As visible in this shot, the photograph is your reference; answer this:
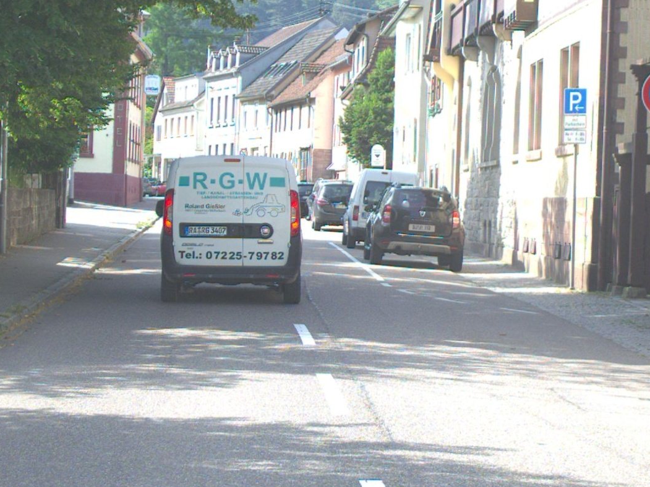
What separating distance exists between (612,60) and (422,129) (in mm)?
44110

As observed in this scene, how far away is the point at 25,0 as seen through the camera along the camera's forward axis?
2488 centimetres

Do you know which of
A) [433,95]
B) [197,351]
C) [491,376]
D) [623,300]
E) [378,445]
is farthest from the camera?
[433,95]

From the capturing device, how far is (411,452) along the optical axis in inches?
461

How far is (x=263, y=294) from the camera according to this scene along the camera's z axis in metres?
27.5

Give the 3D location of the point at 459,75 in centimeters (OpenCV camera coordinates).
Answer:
(407, -507, 6451)

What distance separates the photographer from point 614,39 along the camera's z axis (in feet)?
112

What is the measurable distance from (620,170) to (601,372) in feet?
52.1

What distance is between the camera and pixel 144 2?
94.8 ft

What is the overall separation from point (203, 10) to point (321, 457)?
22581mm

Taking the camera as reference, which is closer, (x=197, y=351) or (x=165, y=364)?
(x=165, y=364)

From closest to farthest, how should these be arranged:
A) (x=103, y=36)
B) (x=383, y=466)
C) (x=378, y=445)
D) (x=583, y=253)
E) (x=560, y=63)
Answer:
(x=383, y=466), (x=378, y=445), (x=103, y=36), (x=583, y=253), (x=560, y=63)

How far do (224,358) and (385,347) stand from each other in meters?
2.16

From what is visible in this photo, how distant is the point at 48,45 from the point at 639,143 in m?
12.7

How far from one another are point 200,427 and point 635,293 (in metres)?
19.5

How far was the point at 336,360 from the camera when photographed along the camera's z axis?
17.7 m

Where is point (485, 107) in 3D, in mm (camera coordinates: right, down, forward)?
(4272, -3594, 56354)

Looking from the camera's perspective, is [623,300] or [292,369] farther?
[623,300]

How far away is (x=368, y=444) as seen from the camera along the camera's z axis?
12.1 metres

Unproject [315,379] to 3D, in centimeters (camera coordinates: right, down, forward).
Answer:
(-7, 102, 1588)

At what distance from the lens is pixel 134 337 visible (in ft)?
64.7

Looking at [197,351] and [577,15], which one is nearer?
[197,351]

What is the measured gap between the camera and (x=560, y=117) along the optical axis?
39.6 m
